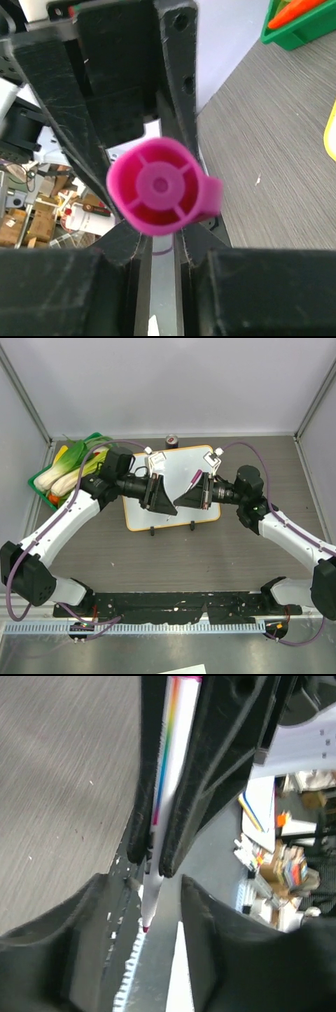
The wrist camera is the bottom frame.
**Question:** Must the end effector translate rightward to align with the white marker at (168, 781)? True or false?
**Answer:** true

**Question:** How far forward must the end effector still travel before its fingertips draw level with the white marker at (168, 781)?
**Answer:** 1.1 centimetres in the pointing direction.

